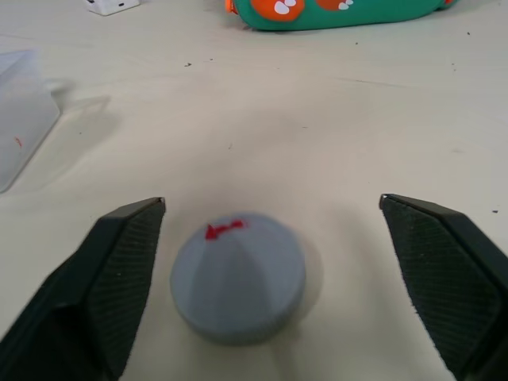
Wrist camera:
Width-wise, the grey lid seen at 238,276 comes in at 4.9 centimeters.
